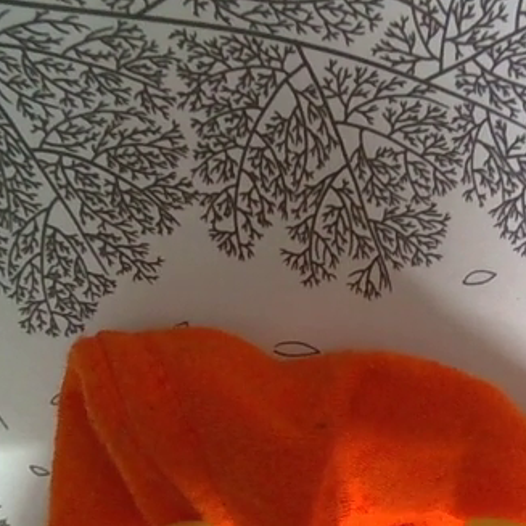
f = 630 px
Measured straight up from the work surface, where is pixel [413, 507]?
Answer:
17 mm
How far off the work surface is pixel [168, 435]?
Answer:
15 mm
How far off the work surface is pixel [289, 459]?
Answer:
18 mm
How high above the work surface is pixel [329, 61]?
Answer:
0 mm
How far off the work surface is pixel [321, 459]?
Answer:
18 mm
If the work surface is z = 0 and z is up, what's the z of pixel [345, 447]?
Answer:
15 mm
